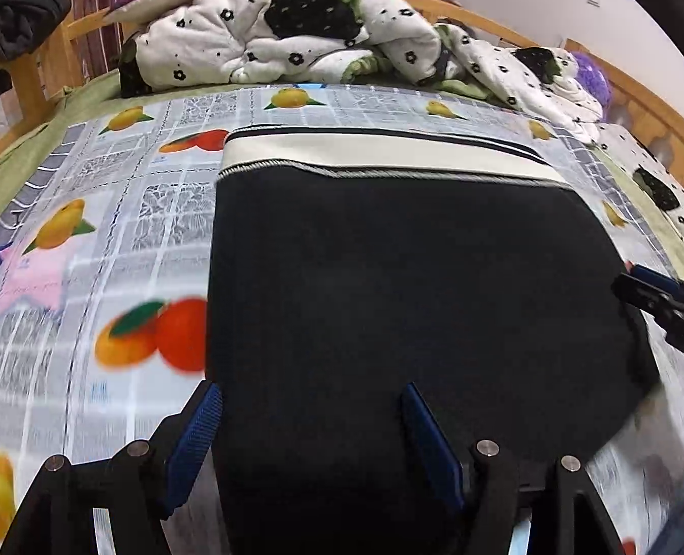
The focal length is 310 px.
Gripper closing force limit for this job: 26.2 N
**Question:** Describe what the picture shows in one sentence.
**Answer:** A black piece of fabric with a cream band along its far edge lies on a fruit-printed sheet, with black gripper fingers in the foreground and a bundled patterned blanket behind.

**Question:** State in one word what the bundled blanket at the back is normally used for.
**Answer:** Warmth

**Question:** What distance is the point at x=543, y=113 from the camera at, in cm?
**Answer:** 59.6 cm.

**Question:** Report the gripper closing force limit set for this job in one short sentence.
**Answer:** The gripper closing force limit is 26.2 N.

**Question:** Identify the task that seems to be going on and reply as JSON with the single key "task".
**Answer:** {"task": "handling or folding a black piece of fabric"}

